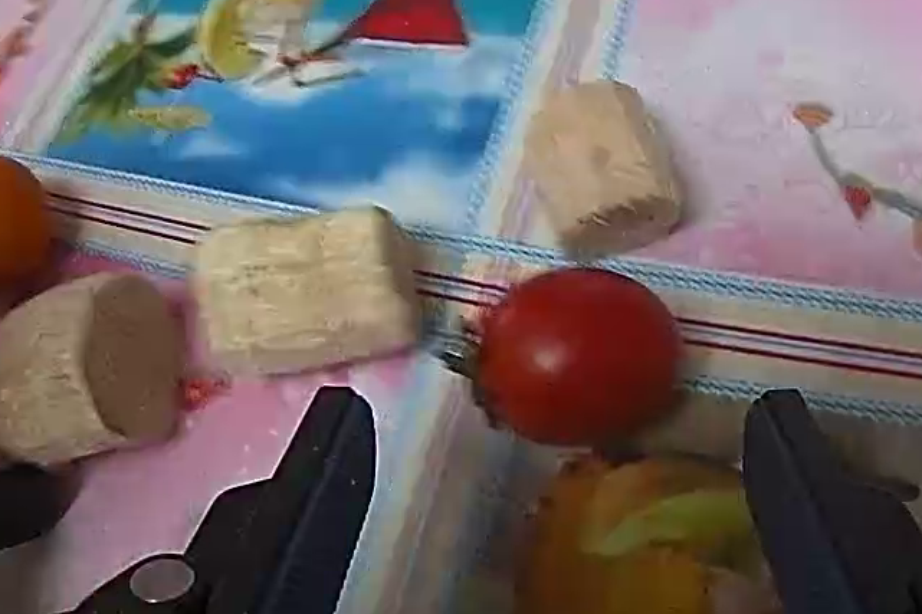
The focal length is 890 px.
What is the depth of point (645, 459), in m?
0.146
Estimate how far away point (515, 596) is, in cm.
13.6
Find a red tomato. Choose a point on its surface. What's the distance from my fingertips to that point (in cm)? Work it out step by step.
Where the fingertips would meet: at (561, 424), depth: about 12.9 cm
Red tomato: at (581, 357), depth: about 13.1 cm
Forward = object depth - fingertip depth = 13.1 - 12.9 = 0.2 cm
Right of the fingertips: about 0.3 cm
Down from the fingertips: about -1.0 cm
Distance = sqrt(forward^2 + right^2 + down^2) = sqrt(0.2^2 + 0.3^2 + (-1.0)^2) = 1.1 cm
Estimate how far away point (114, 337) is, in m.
0.150
